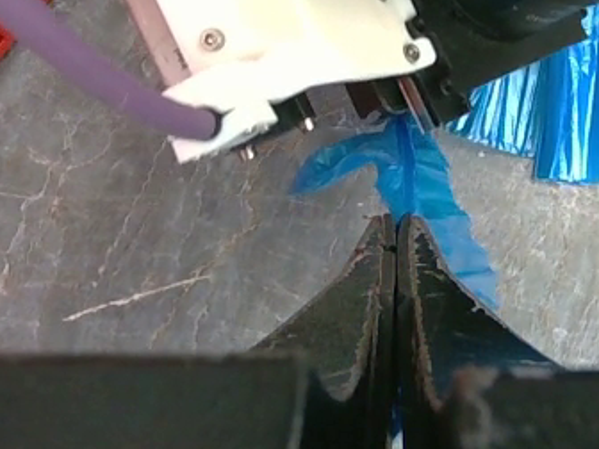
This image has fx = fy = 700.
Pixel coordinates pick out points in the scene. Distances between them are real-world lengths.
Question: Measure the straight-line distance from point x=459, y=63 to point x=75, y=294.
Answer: approx. 21.8 cm

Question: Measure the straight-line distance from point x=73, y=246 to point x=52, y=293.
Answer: approx. 2.3 cm

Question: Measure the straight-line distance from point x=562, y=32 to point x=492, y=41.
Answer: approx. 3.2 cm

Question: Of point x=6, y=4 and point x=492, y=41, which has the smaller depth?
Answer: point x=6, y=4

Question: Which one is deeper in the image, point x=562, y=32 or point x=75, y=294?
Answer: point x=75, y=294

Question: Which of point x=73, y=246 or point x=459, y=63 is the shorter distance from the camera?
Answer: point x=459, y=63

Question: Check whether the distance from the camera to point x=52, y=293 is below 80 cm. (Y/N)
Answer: Y

